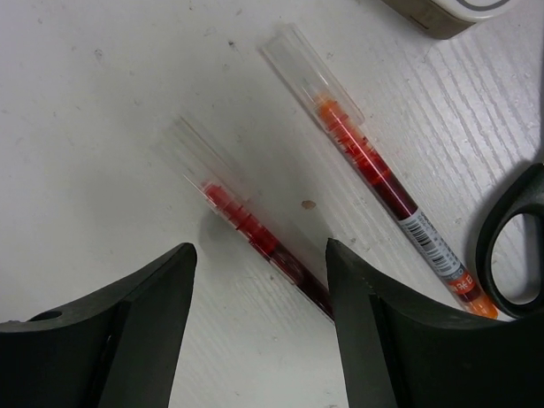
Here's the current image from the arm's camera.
- Okay, how far behind the surface at <157, 327> does the surface at <380, 142> sit?
(1) 17 millimetres (2) 36 millimetres (3) 74 millimetres
- (2)
- Okay, how far behind the surface at <404, 216> does the surface at <326, 313> sit? A rough figure will do.
- 23 millimetres
- Okay, how far behind the surface at <446, 320> does the surface at <164, 124> sit?
(1) 14 millimetres (2) 26 millimetres (3) 46 millimetres (4) 83 millimetres
- (4)
- Depth reading at the surface at <125, 397>?
(1) 39 millimetres (2) 80 millimetres
- (2)
- how far apart the surface at <125, 397> and the surface at <380, 142>
(1) 44 millimetres (2) 117 millimetres (3) 72 millimetres
- (2)
- In three-dimensional space, how far apart are the surface at <326, 313> and the surface at <446, 320>?
(1) 204 millimetres (2) 99 millimetres (3) 419 millimetres (4) 861 millimetres
- (2)
